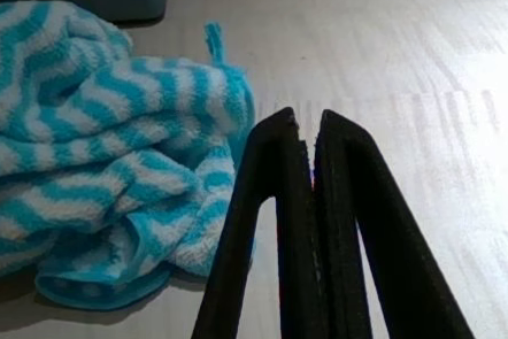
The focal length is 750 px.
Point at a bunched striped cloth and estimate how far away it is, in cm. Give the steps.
Position in the image: (18, 143)
Endpoints: (14, 273), (42, 2)
Span in pixels = sqrt((42 - 14)^2 + (273 - 2)^2) = 272 px
Real span: about 12.5 cm
Distance from the camera = focal length * real span / span in pixels = 750 * 12.5 / 272 = 34.5 cm
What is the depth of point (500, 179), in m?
0.405
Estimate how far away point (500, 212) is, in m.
0.383
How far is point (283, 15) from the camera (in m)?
0.576
